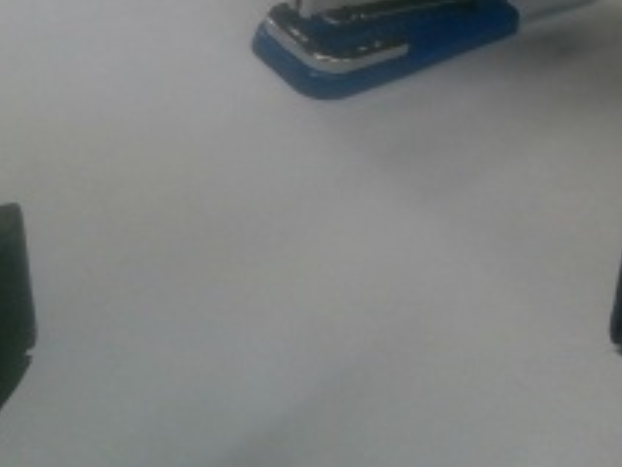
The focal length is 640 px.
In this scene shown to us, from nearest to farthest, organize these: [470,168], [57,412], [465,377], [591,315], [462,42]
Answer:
[57,412] < [465,377] < [591,315] < [470,168] < [462,42]

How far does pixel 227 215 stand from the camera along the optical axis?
210 millimetres

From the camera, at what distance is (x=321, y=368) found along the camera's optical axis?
176 millimetres

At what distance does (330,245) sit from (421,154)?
0.063 m

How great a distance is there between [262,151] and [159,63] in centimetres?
7.1

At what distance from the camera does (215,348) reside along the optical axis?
176 mm

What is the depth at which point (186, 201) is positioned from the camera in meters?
0.212

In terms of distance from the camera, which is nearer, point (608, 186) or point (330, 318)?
point (330, 318)

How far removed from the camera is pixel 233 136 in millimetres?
239

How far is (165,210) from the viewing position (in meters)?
0.208

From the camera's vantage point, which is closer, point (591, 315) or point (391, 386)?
point (391, 386)

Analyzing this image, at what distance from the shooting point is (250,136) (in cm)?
24.0

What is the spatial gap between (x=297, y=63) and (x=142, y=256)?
0.113m

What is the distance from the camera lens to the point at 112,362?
168 mm

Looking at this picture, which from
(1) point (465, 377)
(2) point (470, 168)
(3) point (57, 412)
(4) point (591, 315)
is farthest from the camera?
(2) point (470, 168)

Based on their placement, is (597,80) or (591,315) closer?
(591,315)

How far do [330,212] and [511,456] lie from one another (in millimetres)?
92

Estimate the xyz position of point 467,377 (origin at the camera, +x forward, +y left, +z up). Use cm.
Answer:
(18.1, -4.2, -3.9)

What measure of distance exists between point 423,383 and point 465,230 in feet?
0.209

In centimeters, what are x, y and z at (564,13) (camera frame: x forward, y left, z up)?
(34.6, -13.6, 11.9)

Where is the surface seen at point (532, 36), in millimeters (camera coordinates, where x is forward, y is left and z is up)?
(324, -111, 99)

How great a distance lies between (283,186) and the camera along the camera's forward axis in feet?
0.732
